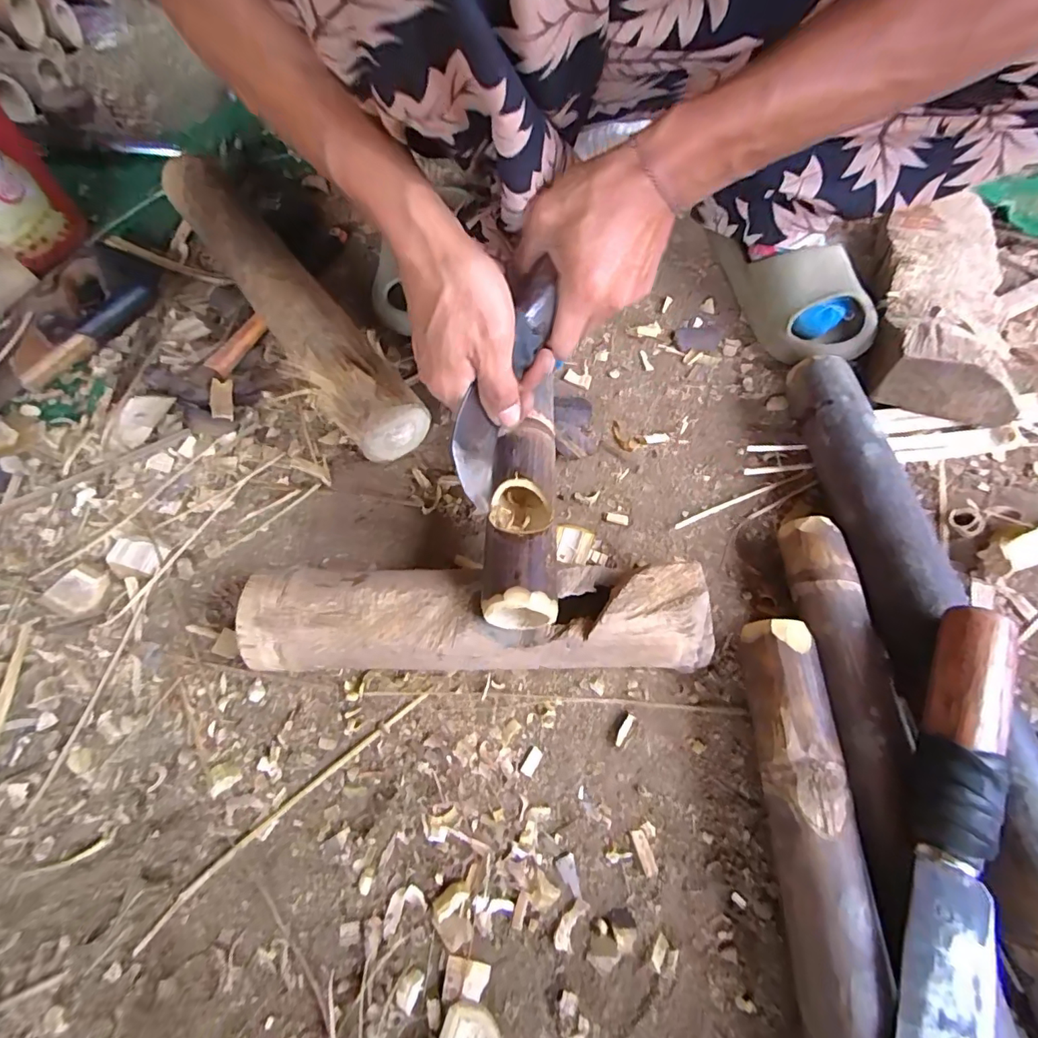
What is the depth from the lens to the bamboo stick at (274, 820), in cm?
32.9
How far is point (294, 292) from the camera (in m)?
0.450
